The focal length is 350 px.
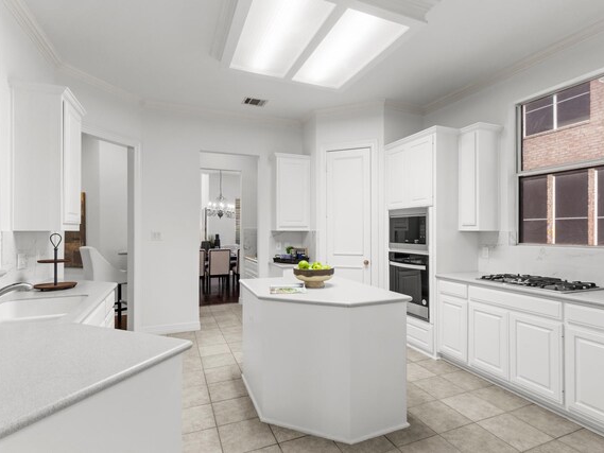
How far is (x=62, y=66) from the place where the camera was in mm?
3289

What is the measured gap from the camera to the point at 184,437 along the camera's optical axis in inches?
86.9

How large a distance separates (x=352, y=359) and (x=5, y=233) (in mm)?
2321

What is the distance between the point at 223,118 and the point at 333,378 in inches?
147

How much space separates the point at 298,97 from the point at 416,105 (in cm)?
152

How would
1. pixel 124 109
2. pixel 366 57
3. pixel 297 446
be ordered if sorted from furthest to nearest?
pixel 124 109
pixel 366 57
pixel 297 446

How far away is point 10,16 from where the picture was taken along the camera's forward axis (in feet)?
7.71

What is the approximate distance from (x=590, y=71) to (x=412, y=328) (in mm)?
2820

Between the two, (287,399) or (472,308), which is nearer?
(287,399)

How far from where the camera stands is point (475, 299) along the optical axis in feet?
10.0

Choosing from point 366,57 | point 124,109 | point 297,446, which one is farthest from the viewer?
point 124,109

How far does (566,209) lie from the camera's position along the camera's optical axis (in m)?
3.00

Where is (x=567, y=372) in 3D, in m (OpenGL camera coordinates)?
(1.81, -1.00, -2.34)

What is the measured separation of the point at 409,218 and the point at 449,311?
3.49 feet

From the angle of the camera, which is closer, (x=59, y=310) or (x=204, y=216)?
(x=59, y=310)

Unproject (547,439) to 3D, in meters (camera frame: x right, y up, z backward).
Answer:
(1.53, -1.33, -2.14)

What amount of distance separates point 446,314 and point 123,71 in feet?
13.1

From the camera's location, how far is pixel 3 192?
221cm

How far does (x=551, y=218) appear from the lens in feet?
10.2

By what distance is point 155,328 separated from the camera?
170 inches

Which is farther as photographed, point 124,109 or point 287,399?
point 124,109

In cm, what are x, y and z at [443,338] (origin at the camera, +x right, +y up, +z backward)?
(141, -112, -343)

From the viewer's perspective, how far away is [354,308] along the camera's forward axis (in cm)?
209
